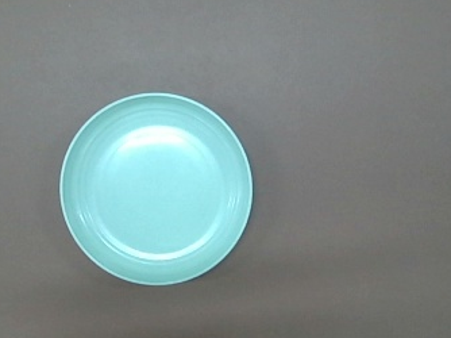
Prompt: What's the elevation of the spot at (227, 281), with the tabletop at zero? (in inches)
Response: 0.0 inches

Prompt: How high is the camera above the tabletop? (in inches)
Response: 22.1 inches

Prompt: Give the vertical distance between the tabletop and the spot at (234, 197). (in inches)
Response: 0.6 inches

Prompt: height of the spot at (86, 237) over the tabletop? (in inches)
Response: 0.8 inches

